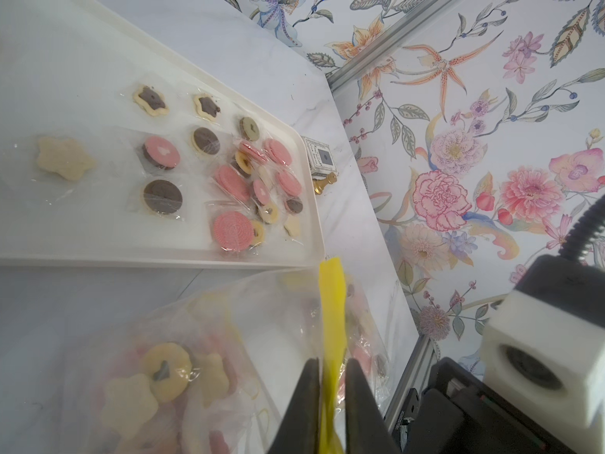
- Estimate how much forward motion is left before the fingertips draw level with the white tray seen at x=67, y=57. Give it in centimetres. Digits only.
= 18.9
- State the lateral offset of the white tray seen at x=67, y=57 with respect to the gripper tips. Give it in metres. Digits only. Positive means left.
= 0.220
